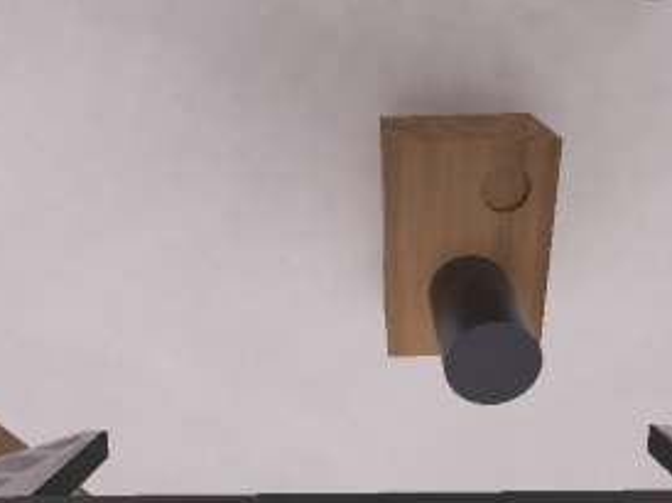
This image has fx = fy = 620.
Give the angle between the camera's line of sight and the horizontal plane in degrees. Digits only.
66
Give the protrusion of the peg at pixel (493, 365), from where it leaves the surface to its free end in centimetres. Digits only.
4.9
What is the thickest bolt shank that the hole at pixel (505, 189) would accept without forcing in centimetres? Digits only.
1.8
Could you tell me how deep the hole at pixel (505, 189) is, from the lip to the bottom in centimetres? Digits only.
0.5
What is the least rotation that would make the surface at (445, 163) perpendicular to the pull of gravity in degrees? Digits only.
0
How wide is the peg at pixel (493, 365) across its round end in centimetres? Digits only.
3.1
